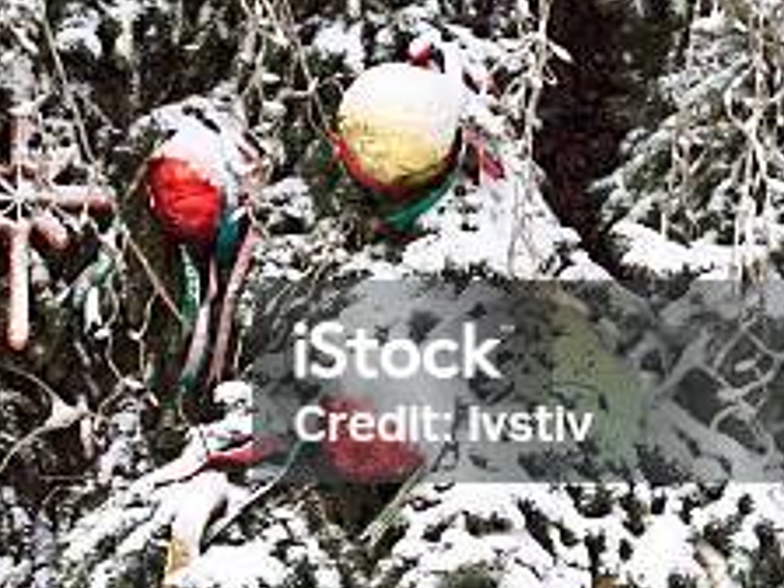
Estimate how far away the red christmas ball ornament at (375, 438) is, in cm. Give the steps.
Edge pixels: (325, 454), (425, 454)
True size ~ 8.5 cm
Size in pixels = 425 - 325 = 100 px
Focal length ~ 2460 px
Distance from the camera = focal length * true size / size in pixels = 2460 * 8.5 / 100 = 209.1 cm
